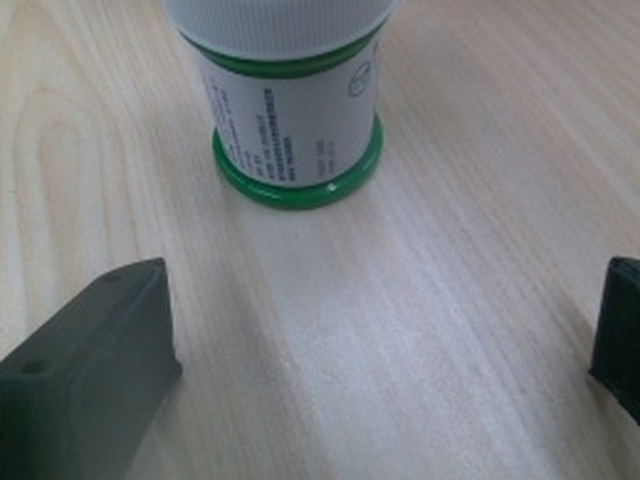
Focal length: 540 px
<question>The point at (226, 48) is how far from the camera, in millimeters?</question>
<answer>approx. 81 mm</answer>
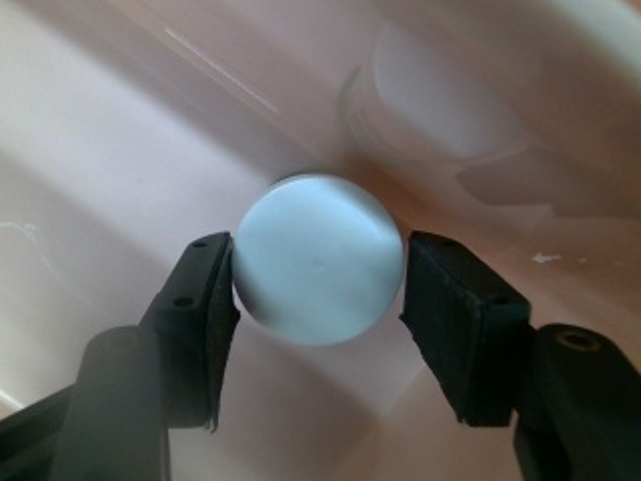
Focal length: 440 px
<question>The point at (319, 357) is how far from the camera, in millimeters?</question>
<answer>approx. 162 mm</answer>
